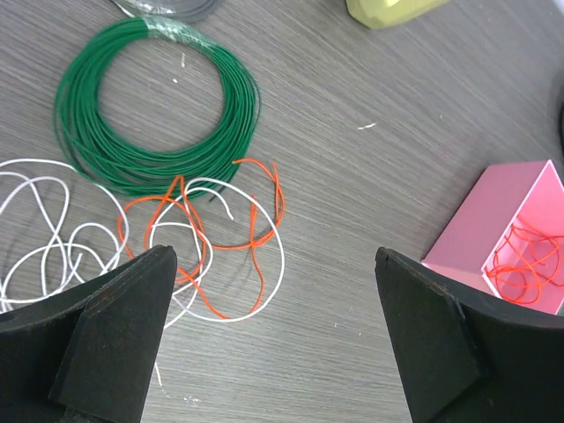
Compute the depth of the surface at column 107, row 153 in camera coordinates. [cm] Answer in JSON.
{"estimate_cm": 23.6}

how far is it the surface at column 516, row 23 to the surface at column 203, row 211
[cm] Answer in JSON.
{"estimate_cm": 48.6}

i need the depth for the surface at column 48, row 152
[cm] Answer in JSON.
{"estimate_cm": 22.8}

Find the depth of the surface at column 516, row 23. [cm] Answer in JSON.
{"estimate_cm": 45.6}

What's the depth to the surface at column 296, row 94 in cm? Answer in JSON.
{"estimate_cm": 31.1}

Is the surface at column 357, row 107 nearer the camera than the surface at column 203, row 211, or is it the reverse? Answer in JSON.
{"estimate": "surface at column 203, row 211"}

